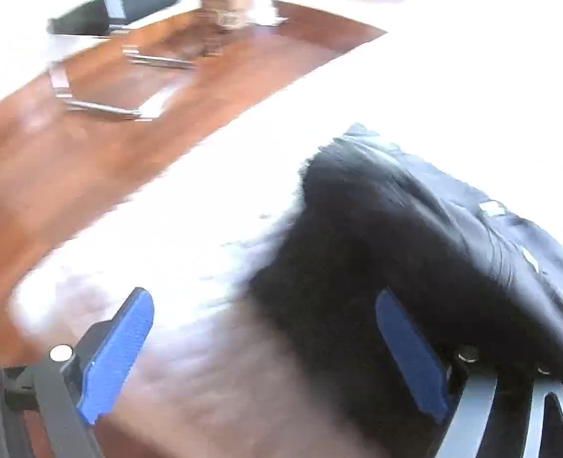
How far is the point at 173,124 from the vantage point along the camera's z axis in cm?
108.6

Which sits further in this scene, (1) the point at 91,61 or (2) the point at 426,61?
(1) the point at 91,61

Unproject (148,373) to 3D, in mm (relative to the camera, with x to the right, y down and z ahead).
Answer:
(-69, 78, 139)

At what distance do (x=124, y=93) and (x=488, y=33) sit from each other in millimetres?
1739

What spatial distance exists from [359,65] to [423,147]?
0.212m

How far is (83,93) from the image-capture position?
3.853ft

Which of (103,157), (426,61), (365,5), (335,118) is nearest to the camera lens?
(335,118)

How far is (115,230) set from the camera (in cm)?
19.5

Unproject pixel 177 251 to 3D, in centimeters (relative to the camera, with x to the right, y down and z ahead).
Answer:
(-6.4, 1.5, 18.3)

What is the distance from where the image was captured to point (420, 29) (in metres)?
0.715

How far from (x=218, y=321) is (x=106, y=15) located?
114.9 cm

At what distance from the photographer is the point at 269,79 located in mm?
1341

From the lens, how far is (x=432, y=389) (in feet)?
0.222

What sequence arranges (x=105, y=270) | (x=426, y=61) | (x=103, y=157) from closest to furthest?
(x=105, y=270), (x=426, y=61), (x=103, y=157)

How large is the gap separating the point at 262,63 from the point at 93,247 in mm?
1549

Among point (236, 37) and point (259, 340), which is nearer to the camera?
point (259, 340)

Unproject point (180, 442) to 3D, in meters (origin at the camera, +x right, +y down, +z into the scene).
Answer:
(-0.048, 0.108, 0.120)

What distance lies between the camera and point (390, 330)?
10.1 cm

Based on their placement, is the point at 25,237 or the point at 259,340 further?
the point at 25,237

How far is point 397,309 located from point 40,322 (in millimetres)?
210

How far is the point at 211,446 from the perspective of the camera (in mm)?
121

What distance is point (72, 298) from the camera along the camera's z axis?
16.3cm

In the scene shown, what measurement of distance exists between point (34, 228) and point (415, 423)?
109.0cm
